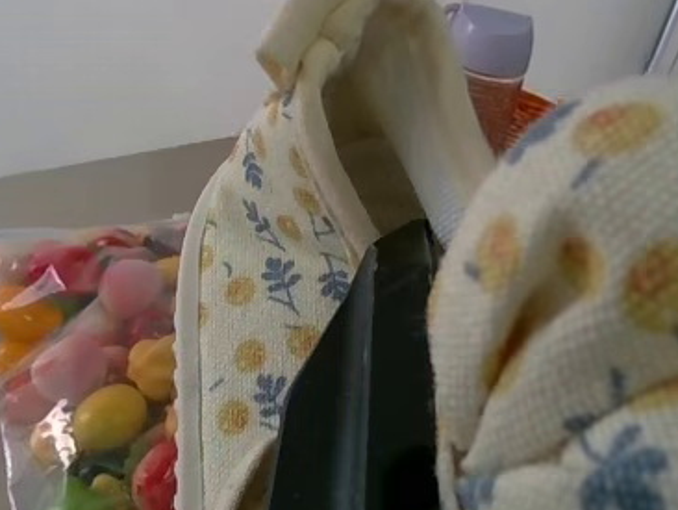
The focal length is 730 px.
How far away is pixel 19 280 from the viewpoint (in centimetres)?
25.8

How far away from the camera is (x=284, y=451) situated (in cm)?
6.9

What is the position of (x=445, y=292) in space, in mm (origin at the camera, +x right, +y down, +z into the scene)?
(9, 3, 62)

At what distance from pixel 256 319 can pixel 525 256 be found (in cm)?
6.1

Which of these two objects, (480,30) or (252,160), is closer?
(252,160)

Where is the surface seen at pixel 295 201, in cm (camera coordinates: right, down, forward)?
(-0.6, -0.8, 10.6)

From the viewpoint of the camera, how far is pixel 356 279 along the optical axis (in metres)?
0.083

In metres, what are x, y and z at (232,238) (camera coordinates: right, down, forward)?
(-0.016, -0.003, 0.117)

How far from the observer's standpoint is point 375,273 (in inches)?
3.17

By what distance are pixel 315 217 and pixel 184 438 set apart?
0.121 ft

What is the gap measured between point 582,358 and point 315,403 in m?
0.026

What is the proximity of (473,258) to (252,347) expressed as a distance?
57 millimetres

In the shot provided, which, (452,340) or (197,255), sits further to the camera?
(197,255)

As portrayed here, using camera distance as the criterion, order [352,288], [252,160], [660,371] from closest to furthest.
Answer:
1. [660,371]
2. [352,288]
3. [252,160]

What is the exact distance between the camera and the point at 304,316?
0.108 m

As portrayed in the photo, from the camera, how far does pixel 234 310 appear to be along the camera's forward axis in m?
0.114

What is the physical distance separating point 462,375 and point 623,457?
0.046 feet

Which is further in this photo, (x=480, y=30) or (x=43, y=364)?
(x=480, y=30)

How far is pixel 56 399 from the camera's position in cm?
23.4

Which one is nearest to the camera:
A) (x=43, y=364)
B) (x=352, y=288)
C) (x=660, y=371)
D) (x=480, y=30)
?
(x=660, y=371)

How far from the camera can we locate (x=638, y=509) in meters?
0.053

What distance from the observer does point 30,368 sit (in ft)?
0.784
